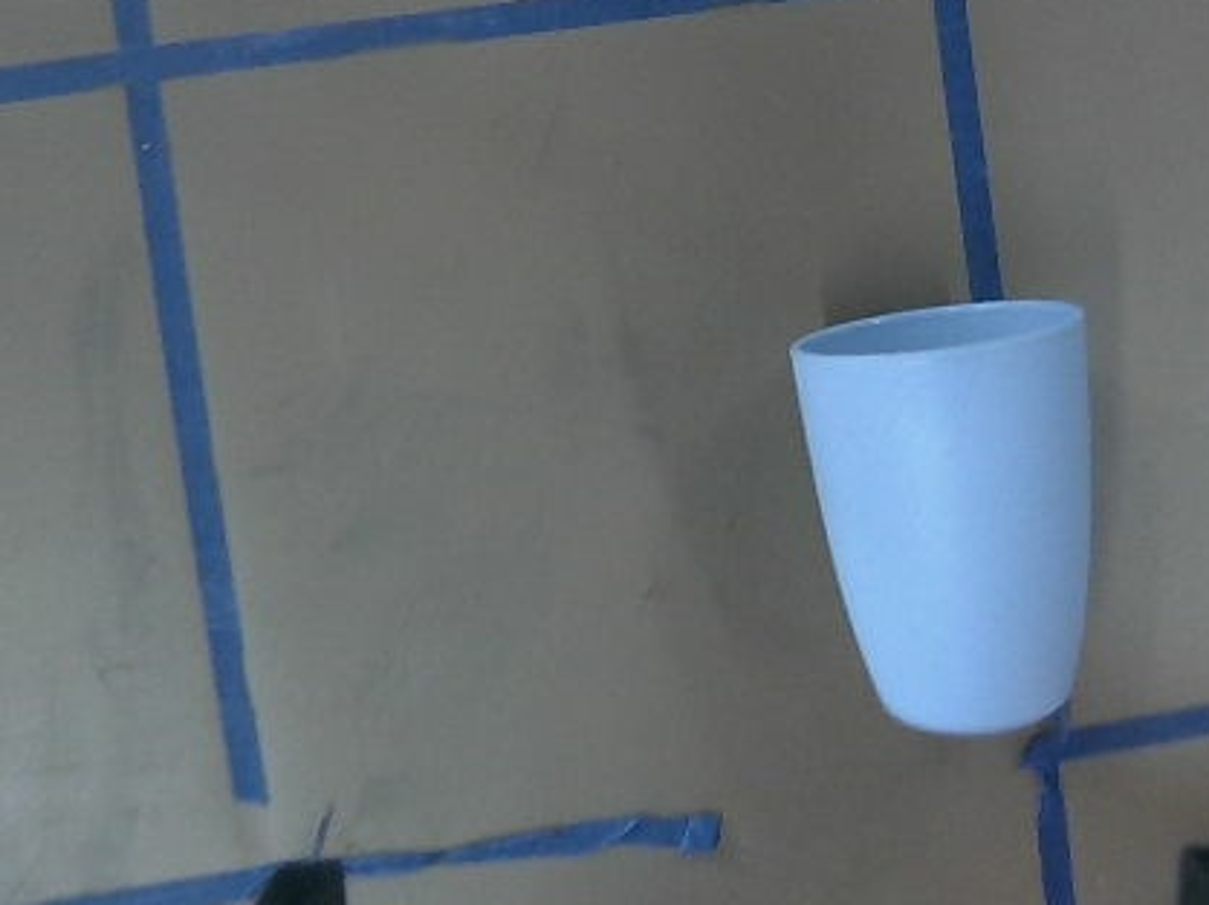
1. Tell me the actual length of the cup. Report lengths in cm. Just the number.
12.1
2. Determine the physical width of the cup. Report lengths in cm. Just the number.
6.7
